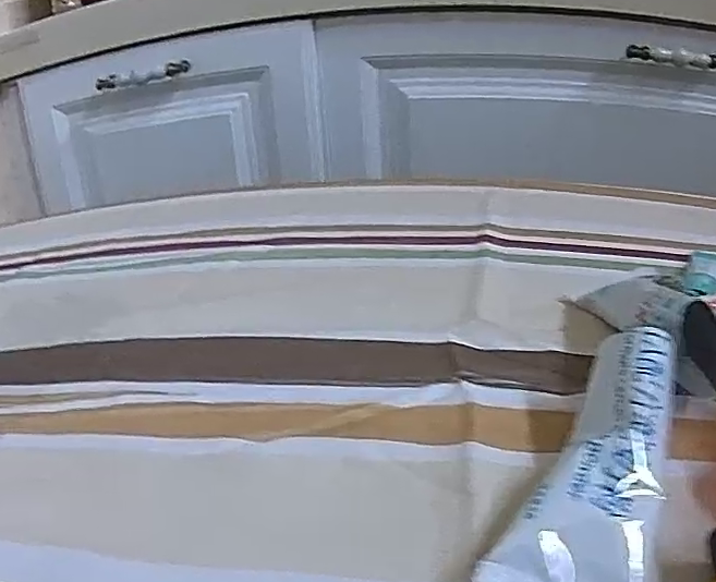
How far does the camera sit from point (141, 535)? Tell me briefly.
187 millimeters or so.
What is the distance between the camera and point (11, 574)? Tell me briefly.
About 176 millimeters.
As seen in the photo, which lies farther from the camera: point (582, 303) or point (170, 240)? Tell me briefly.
Farther: point (170, 240)
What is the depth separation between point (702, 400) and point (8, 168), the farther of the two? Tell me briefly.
Around 573 millimeters deeper.
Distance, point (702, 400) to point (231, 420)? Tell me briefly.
Straight line: 173 millimeters.
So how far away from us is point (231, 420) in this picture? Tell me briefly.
Looks like 236 millimeters.
